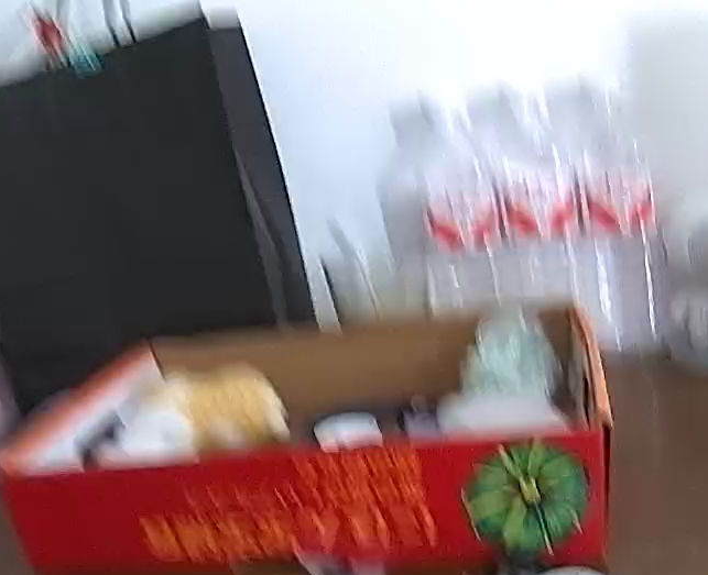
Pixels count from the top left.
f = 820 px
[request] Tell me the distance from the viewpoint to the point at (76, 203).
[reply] I'd estimate 64.3 cm.
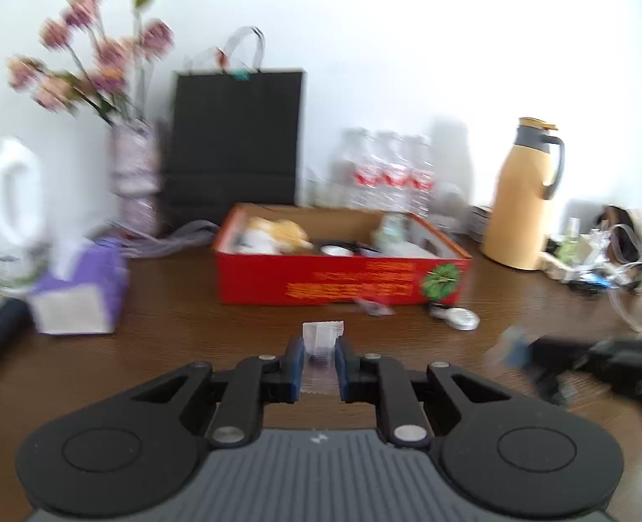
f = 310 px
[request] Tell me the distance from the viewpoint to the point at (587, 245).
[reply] I'd estimate 52.3 cm.
